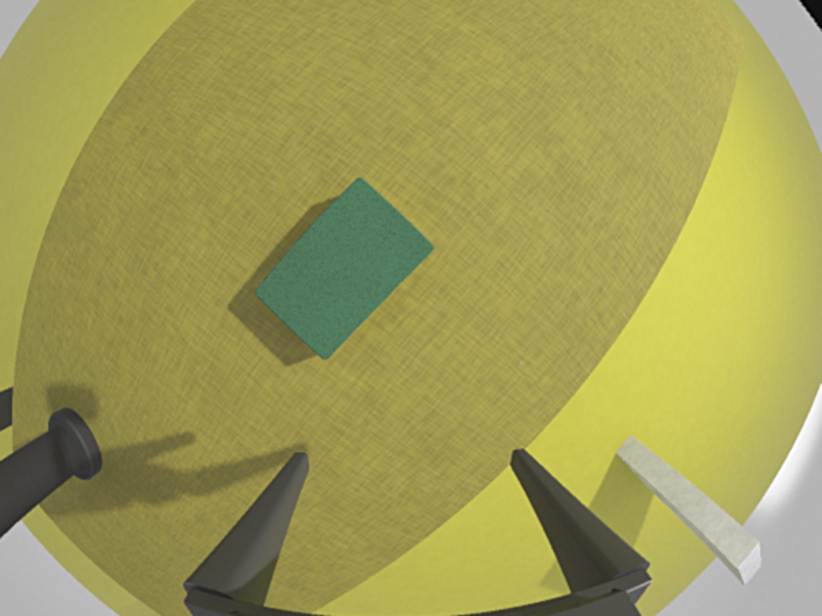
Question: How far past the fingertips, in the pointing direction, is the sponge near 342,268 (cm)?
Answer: 7.3 cm or so.

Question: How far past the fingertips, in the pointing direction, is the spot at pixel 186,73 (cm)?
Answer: 9.9 cm or so.

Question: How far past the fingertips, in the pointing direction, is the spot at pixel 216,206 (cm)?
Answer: 10.0 cm or so.

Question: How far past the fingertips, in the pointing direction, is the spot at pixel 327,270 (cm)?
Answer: 7.3 cm or so.

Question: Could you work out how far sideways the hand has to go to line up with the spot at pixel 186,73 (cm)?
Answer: Around 18.8 cm to the left.

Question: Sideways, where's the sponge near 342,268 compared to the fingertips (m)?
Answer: From here, 0.039 m to the left.

